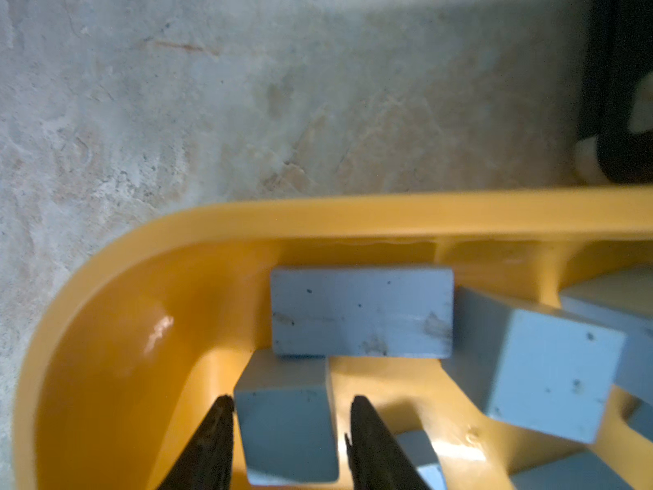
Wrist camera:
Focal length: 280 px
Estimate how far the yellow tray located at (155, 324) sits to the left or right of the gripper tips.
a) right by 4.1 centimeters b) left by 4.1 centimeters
b
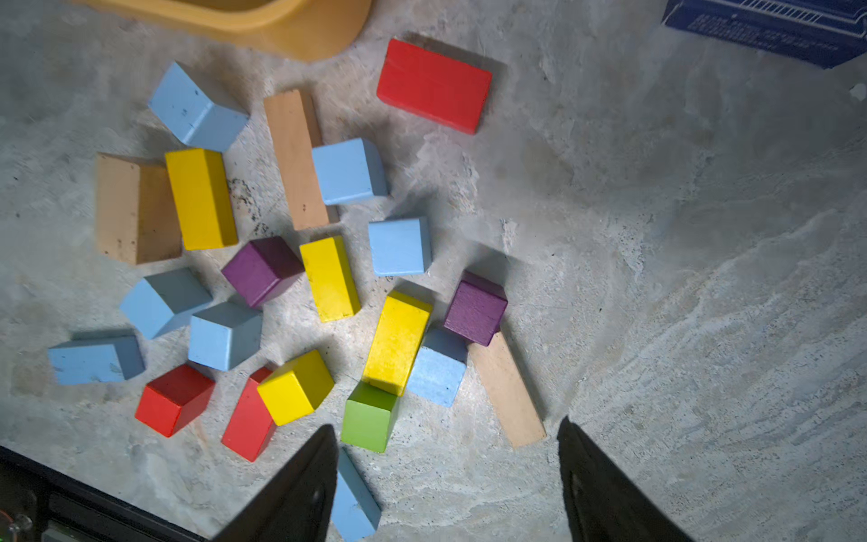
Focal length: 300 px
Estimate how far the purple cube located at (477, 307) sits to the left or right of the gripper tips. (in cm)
right by 1.9 centimeters
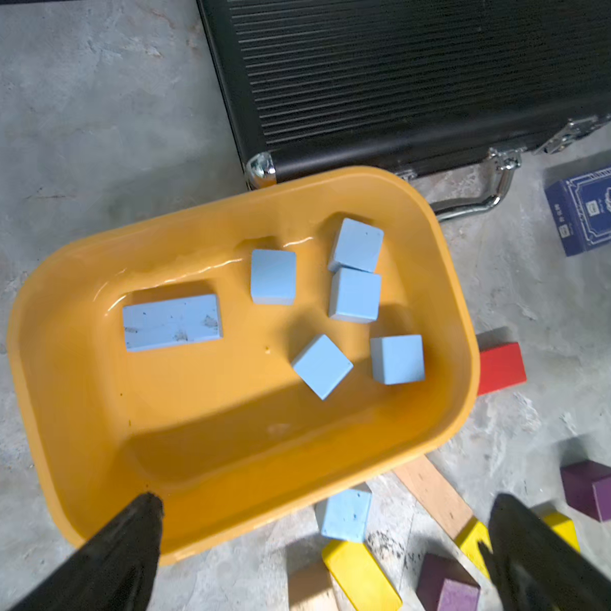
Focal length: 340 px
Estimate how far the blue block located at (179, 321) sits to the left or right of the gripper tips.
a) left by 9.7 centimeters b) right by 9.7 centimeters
a
